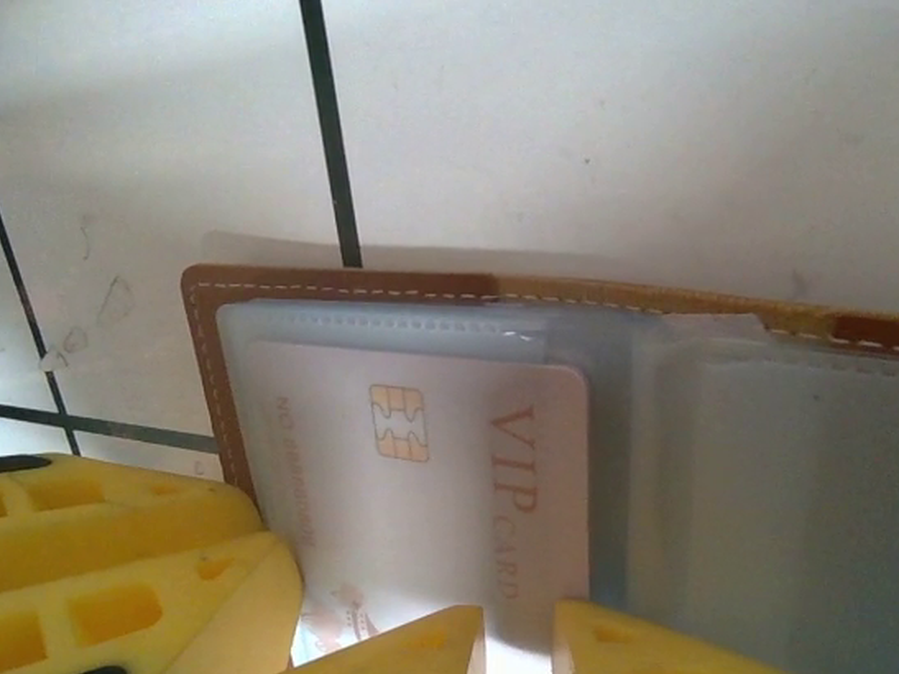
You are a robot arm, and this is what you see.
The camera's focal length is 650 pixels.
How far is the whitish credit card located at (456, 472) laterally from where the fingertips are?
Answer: Left 0.009 m
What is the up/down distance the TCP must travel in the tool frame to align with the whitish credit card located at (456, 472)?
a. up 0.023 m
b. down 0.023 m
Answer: a
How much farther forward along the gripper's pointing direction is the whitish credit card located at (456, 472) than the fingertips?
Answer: 0.007 m
